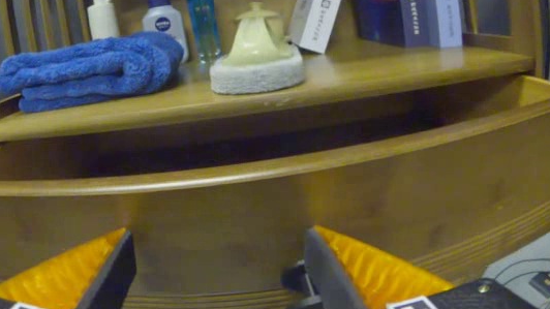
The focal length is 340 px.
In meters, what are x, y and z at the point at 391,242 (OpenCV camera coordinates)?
(0.063, 0.055, 0.170)

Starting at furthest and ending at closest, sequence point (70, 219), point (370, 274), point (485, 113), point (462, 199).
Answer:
point (485, 113), point (462, 199), point (70, 219), point (370, 274)

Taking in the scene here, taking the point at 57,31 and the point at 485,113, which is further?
the point at 57,31

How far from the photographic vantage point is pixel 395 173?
151 mm

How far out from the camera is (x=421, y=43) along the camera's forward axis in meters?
0.36

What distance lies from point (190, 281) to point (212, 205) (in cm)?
5.8

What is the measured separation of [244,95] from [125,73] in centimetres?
11.7

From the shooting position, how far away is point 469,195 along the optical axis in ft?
0.55

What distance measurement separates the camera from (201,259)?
15.8 centimetres

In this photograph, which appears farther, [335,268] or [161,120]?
[161,120]

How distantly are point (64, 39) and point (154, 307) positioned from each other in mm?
435

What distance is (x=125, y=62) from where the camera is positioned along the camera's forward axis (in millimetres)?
260

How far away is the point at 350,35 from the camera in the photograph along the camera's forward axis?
532 millimetres

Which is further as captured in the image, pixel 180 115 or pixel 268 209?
pixel 180 115

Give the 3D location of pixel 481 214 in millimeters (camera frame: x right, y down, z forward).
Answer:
(125, 46, 175)

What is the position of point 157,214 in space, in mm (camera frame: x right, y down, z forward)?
(-51, 32, 144)

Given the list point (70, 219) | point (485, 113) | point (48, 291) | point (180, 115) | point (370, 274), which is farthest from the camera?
point (485, 113)

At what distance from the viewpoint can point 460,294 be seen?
82 mm

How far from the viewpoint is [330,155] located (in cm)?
15.0

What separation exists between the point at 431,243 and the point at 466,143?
0.226 ft

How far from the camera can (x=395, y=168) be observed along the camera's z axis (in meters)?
0.15

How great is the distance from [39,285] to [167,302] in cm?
9.6

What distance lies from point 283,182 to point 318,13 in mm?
312
